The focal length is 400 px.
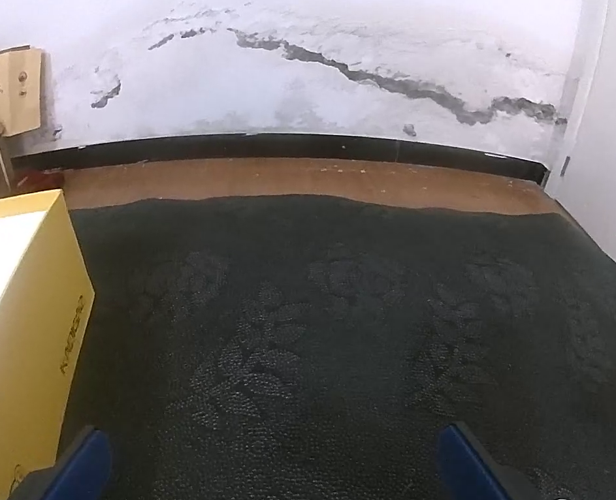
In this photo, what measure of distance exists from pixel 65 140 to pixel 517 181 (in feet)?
6.83

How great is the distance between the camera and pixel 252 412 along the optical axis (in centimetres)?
24.7

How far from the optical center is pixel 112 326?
0.29m

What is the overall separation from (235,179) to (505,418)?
134.1 cm

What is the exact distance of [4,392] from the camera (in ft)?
0.50

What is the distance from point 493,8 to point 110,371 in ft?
5.88

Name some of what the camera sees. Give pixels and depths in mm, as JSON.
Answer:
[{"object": "dark cloth", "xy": [334, 380], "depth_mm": 275}, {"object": "yellow box", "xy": [33, 360], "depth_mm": 189}, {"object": "cracked wall", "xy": [268, 21], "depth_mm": 1313}]

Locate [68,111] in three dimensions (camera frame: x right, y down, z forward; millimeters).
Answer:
(-952, -614, 1368)

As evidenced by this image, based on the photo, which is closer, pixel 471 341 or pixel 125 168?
pixel 471 341

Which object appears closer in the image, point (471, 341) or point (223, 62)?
point (471, 341)

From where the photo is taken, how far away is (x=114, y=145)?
1.49 meters

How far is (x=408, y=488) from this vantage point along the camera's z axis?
0.694ft

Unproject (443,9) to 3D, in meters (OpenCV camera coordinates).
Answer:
(0.553, -0.975, 1.322)

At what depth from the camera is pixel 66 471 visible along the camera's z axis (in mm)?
71

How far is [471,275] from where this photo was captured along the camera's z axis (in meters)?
0.39

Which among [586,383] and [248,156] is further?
[248,156]

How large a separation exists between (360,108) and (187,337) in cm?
145.9

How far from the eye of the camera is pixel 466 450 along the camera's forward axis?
0.294 ft
